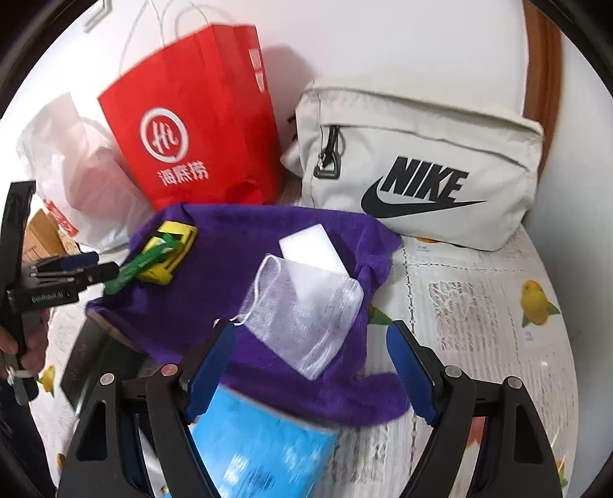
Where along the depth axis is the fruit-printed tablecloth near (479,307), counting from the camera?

0.202 m

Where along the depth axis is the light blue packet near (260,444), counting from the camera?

0.107 m

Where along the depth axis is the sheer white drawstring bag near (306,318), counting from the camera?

0.192 m

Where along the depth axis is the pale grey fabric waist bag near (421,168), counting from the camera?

0.211 m

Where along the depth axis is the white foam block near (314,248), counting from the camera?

0.232 m

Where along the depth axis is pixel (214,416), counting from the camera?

0.122 m

